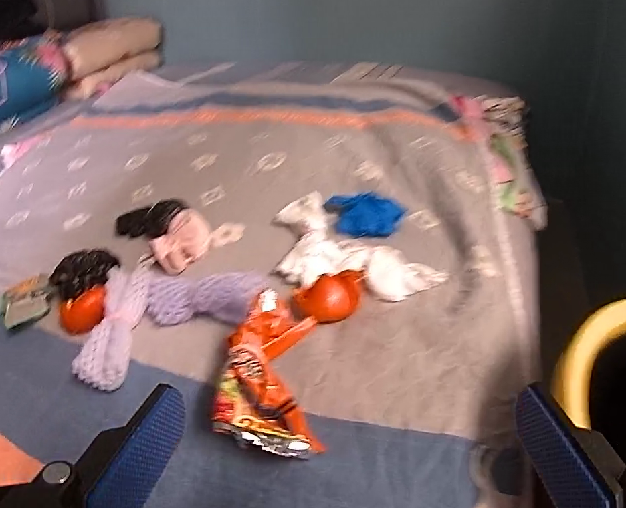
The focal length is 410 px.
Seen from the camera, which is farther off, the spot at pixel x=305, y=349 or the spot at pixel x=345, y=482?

the spot at pixel x=305, y=349

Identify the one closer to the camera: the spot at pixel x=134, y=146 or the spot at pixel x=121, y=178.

the spot at pixel x=121, y=178

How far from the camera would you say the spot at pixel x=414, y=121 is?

74.4 centimeters

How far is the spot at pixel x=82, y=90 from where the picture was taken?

153.0 centimeters

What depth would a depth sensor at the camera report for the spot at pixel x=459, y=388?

30.6 centimeters

